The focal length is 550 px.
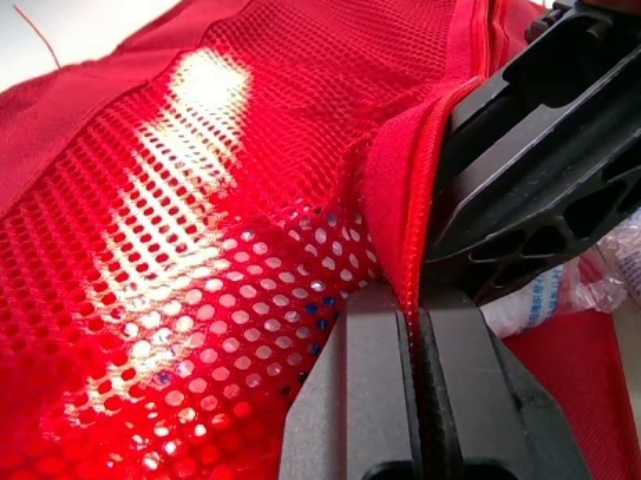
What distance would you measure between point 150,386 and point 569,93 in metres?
0.105

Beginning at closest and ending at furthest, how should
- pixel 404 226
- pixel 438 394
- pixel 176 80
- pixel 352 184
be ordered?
pixel 438 394 → pixel 404 226 → pixel 352 184 → pixel 176 80

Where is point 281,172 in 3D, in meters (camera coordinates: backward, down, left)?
(-0.157, -0.019, 0.011)

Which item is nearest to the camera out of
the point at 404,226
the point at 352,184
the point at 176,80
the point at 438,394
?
the point at 438,394

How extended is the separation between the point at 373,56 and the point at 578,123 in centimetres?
14.5

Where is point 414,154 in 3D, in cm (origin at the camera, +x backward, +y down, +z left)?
(-10.2, -1.6, -1.8)

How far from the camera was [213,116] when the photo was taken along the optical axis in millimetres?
187

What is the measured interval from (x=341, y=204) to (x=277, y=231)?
16mm

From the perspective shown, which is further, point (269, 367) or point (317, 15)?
point (317, 15)

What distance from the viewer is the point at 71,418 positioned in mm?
104

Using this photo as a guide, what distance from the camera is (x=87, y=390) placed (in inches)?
4.24

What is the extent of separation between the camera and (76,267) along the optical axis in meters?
0.132

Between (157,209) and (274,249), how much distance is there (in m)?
0.041

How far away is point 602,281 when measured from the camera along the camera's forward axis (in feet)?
0.429

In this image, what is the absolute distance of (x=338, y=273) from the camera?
0.112 meters

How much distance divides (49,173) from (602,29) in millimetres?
152

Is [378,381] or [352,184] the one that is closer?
[378,381]

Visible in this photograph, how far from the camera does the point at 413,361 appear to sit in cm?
7.5

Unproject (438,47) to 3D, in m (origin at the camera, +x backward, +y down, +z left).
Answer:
(-0.230, -0.083, -0.051)

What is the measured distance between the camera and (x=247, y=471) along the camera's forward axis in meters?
0.095

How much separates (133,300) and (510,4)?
219mm

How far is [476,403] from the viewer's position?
6.2 centimetres

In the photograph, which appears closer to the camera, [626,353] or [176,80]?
[626,353]
